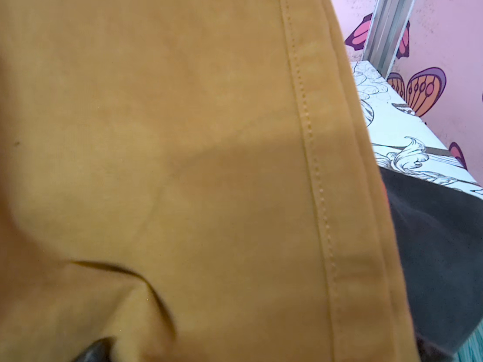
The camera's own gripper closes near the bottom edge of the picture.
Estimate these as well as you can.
fingertip approach offset of the cloth at (108,169):
18 millimetres
side offset from the fingertips to the cloth at (108,169):
left 43 millimetres
the cloth at (108,169) vertical misalignment, end effector frame:
up 55 millimetres
